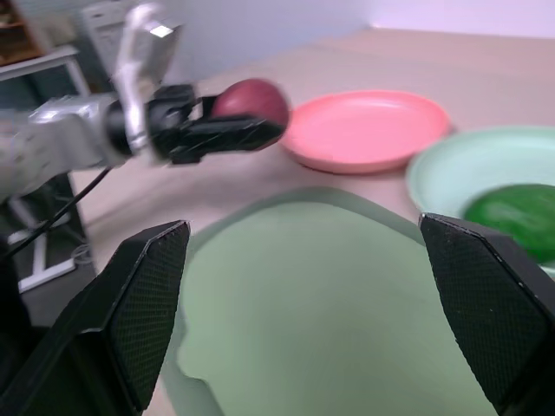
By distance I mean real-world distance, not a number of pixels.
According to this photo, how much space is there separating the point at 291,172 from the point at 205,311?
0.186 m

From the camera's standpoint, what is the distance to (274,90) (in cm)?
26.8

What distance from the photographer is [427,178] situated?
11.83 inches

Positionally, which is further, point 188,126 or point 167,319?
point 188,126

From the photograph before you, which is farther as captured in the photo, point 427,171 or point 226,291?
point 427,171

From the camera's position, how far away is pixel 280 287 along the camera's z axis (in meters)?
0.243

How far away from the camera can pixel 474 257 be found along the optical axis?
2.94 inches

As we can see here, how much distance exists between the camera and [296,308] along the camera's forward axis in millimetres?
226

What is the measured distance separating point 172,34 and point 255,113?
0.082 m

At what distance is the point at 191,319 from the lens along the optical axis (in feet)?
0.762

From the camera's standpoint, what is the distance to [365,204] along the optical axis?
302 millimetres

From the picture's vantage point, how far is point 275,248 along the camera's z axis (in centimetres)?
27.5

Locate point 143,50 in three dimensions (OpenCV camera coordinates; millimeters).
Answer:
(-93, -113, 243)

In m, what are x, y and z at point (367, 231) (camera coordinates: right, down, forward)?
(0.075, 0.019, 0.272)

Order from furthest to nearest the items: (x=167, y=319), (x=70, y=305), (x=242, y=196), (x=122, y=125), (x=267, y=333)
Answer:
(x=242, y=196) → (x=122, y=125) → (x=267, y=333) → (x=167, y=319) → (x=70, y=305)

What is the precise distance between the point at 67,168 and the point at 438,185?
314mm

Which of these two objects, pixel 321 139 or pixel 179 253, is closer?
pixel 179 253

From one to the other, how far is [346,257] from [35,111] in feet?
0.879

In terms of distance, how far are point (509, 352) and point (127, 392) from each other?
0.072 m

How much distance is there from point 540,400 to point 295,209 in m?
0.256

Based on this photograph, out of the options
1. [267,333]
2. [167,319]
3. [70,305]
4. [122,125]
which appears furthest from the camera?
[122,125]

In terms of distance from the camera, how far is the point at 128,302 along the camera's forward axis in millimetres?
63

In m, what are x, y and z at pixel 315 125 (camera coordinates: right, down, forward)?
(0.056, -0.109, 0.452)
